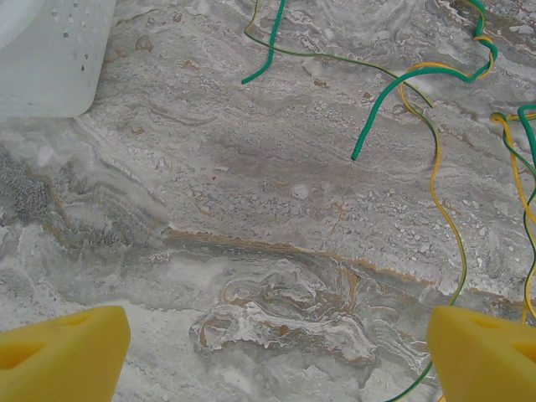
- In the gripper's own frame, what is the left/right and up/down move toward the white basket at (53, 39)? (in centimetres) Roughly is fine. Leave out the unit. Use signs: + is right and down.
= (-11, -7)
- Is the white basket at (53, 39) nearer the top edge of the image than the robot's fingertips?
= yes
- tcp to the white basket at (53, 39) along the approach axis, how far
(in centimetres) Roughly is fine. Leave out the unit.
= 11
